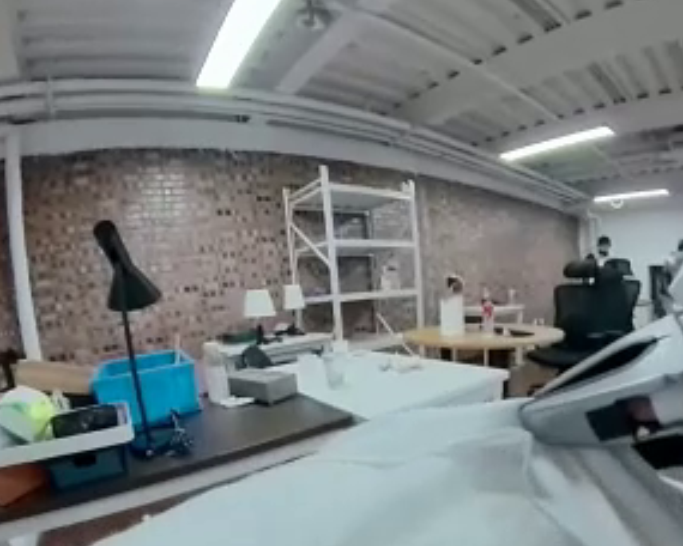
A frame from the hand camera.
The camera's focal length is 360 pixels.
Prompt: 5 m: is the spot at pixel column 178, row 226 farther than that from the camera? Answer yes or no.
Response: No

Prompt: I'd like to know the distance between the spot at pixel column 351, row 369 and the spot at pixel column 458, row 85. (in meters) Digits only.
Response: 3.13

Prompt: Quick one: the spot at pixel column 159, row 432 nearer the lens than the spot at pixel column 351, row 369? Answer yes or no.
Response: Yes

